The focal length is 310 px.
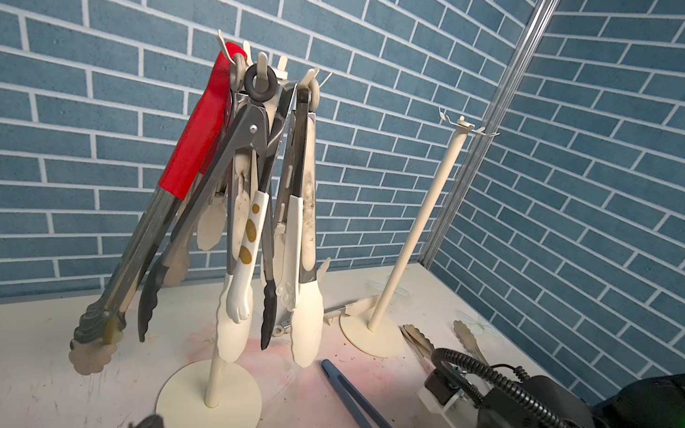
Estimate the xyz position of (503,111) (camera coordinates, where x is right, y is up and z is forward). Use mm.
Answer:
(428, 254, 900)

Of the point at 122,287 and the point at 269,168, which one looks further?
the point at 122,287

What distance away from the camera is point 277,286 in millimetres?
298

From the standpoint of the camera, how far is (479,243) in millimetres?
949

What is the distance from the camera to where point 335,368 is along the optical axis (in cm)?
52.2

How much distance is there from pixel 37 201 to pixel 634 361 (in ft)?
3.77

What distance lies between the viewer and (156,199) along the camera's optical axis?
26.5 centimetres

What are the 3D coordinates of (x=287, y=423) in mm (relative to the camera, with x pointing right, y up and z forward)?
(-79, -280, 421)

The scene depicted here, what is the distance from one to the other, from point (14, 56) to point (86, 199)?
0.639 feet

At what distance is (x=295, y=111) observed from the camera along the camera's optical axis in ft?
0.81

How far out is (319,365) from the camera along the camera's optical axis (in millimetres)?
526

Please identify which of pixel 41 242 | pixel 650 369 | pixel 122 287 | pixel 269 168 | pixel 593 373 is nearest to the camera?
pixel 269 168

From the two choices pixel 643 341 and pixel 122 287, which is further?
pixel 643 341

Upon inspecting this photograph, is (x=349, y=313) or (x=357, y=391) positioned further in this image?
(x=349, y=313)

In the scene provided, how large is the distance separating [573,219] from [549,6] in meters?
0.47

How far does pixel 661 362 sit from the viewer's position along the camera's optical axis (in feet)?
2.14

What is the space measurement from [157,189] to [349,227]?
605mm

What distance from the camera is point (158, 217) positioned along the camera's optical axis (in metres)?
0.27

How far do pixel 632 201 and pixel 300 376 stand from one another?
2.450 feet

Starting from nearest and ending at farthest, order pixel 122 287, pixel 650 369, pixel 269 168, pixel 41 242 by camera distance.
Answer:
pixel 269 168 < pixel 122 287 < pixel 41 242 < pixel 650 369

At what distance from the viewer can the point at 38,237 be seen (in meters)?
0.47

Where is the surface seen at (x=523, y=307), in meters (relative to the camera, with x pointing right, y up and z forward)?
(0.476, -0.237, 0.851)

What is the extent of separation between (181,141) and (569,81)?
872 mm
